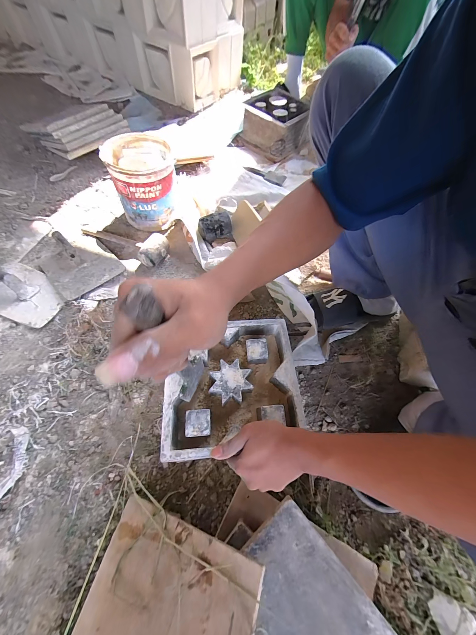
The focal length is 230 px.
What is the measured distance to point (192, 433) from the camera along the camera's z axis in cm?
36.0

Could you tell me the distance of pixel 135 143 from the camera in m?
0.648

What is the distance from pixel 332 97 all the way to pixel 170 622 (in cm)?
77.4

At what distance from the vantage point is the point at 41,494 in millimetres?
418

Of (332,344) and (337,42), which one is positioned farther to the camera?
(337,42)

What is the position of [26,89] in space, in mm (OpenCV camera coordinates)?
(-922, -993, 1019)

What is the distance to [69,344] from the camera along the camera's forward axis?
0.520 meters

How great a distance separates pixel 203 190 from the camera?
86.5 cm

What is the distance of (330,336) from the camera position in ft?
1.941

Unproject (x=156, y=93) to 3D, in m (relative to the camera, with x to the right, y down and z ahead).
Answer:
(-0.356, -0.982, 1.024)

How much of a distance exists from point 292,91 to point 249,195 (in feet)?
3.071

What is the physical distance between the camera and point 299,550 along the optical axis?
34.8 cm

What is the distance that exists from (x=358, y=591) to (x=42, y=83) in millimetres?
1889

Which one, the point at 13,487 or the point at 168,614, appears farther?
the point at 13,487

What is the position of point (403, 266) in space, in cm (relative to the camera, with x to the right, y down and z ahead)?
(31.4, -9.6, 44.3)

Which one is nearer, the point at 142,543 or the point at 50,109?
the point at 142,543

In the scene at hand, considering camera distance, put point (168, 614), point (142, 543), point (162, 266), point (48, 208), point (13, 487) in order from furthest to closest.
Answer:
1. point (48, 208)
2. point (162, 266)
3. point (13, 487)
4. point (142, 543)
5. point (168, 614)

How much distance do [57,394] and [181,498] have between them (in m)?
0.332

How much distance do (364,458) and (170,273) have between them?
597 millimetres

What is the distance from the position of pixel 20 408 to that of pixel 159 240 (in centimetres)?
49.5

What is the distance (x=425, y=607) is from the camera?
1.181ft

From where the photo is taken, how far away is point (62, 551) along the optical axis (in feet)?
1.265

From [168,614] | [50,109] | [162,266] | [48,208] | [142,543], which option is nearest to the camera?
[168,614]
